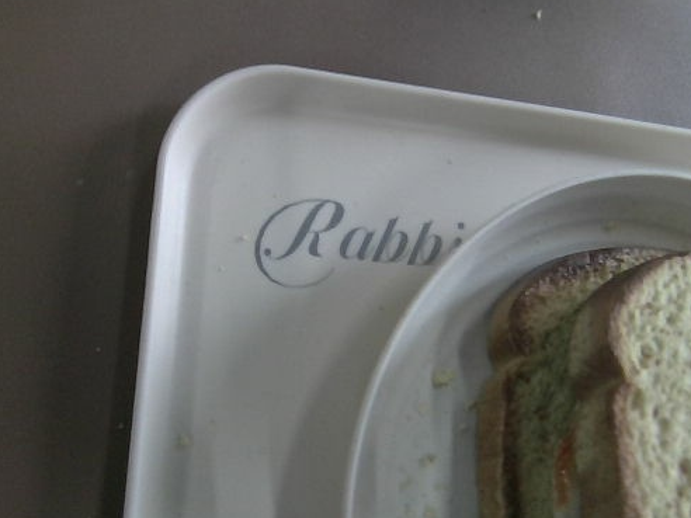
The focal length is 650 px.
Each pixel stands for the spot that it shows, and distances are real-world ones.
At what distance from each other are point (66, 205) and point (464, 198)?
0.12 metres

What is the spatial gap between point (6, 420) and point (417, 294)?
118mm

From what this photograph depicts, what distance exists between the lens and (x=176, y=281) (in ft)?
0.59

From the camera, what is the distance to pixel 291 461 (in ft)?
0.60

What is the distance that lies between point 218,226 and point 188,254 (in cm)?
1.2

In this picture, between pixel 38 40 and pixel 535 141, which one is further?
pixel 535 141

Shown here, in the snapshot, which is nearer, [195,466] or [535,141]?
[195,466]

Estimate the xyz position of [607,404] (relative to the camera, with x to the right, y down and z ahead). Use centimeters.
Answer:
(6.1, 3.4, 15.4)

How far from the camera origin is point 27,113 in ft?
0.58

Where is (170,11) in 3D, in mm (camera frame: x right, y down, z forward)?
(-52, -74, 192)

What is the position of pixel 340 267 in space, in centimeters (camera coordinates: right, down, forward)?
(-0.1, 0.3, 19.5)

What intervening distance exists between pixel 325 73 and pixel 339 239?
0.161 feet

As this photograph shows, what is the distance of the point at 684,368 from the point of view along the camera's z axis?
0.16m

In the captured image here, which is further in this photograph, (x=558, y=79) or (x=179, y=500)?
(x=558, y=79)

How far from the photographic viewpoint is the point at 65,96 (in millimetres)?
181

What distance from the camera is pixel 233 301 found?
0.18 m

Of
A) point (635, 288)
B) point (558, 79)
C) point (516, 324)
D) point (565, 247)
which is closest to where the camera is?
point (635, 288)

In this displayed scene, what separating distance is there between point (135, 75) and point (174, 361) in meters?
0.08

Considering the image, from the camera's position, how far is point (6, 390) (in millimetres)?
167

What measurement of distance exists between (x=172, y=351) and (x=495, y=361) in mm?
93

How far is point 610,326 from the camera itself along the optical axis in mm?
158

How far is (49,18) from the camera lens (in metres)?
0.18

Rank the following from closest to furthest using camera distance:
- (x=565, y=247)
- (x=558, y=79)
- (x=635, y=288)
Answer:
1. (x=635, y=288)
2. (x=565, y=247)
3. (x=558, y=79)
